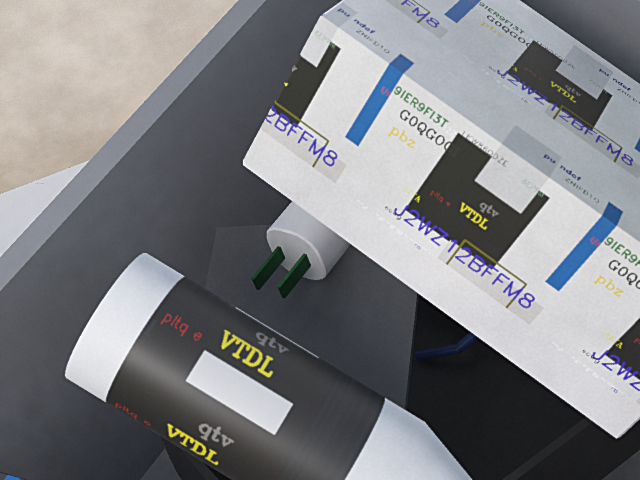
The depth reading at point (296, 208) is 0.412 metres.
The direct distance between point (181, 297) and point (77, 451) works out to 0.162 metres.
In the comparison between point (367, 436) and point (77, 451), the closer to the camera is point (367, 436).
